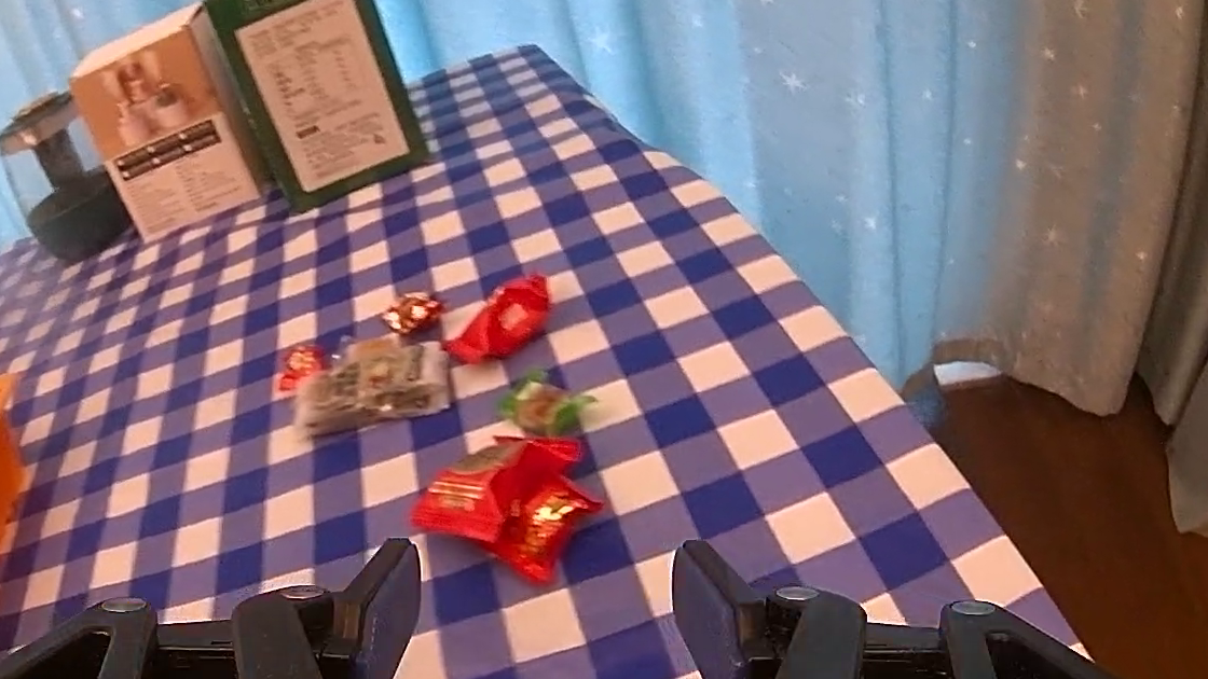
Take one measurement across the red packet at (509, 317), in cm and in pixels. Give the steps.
Physical size ≈ 6.1 cm
Opposite edges: (469, 362), (546, 279)
Size in pixels = sqrt((546 - 469)^2 + (362 - 279)^2) = 113 px
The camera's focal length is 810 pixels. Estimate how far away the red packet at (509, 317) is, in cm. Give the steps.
Depth = focal length * physical size / size in pixels = 810 * 6.1 / 113 = 43.7 cm
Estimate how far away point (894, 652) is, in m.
0.085
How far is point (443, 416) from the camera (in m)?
0.418
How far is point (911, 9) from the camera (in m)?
0.842
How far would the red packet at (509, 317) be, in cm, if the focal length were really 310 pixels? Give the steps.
Depth = focal length * physical size / size in pixels = 310 * 6.1 / 113 = 16.7 cm
